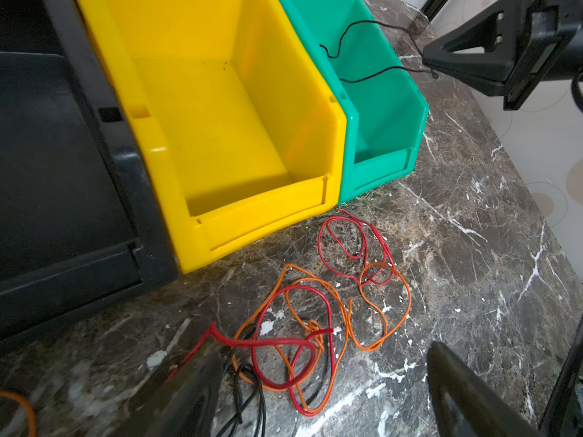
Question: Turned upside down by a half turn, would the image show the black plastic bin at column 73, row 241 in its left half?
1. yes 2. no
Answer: 2

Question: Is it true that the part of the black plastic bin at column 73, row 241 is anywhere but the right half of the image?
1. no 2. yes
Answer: 2

